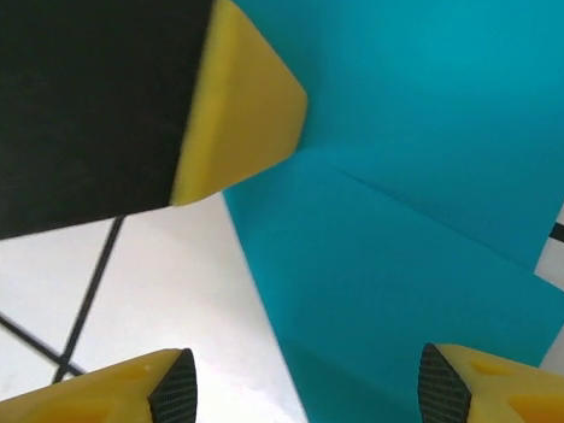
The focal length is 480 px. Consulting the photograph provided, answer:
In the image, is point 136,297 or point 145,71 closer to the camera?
point 145,71

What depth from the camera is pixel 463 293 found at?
11.9 centimetres

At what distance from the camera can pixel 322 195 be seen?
0.438ft

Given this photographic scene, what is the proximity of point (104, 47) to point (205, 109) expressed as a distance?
18mm

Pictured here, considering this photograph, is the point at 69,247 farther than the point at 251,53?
Yes

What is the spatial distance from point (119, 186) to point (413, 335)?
3.34 inches

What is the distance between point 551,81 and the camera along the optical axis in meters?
0.113

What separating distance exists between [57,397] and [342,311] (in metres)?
0.076

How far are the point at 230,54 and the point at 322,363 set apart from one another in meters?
0.089

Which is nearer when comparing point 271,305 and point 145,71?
point 145,71

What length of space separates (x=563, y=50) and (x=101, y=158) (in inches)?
4.29

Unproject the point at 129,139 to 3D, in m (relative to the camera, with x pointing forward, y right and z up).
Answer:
(0.072, -0.023, 0.011)

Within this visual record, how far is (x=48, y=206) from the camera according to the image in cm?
6.7

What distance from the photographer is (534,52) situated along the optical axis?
115 mm

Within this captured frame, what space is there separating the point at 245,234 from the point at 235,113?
6.3cm

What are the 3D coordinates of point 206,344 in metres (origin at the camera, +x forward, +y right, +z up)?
(0.144, -0.022, -0.040)

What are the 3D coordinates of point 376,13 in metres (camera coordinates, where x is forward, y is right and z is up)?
(0.130, 0.026, 0.055)

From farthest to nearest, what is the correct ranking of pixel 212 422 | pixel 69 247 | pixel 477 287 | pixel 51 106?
pixel 69 247, pixel 212 422, pixel 477 287, pixel 51 106

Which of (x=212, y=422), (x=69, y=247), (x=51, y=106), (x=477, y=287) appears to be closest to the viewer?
(x=51, y=106)

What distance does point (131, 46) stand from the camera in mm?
67

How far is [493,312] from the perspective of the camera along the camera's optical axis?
0.116 metres

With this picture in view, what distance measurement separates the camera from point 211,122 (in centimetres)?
7.8

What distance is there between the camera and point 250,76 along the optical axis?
0.085 meters
